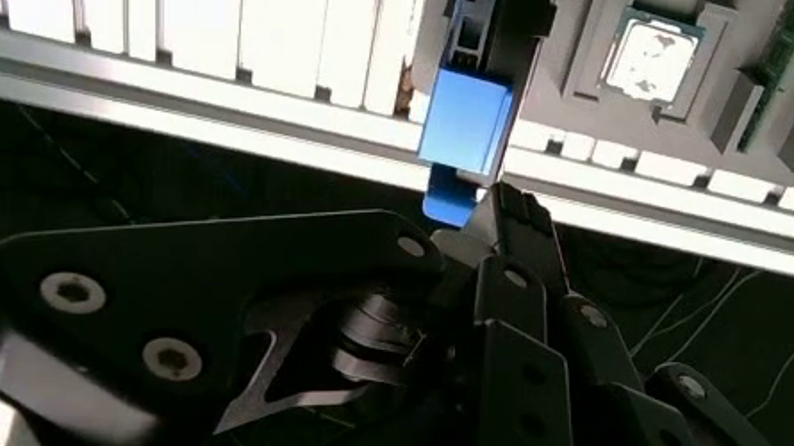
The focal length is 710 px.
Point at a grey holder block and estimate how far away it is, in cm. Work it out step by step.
Location: (743, 99)
Endpoints: (721, 150), (750, 77)
Apparent size = sqrt((750 - 721)^2 + (150 - 77)^2) = 79 px
Real size: about 3.4 cm
Depth = focal length * real size / apparent size = 710 * 3.4 / 79 = 30.6 cm
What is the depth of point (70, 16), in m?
0.34
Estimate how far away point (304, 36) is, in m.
0.34
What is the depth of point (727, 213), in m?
0.38
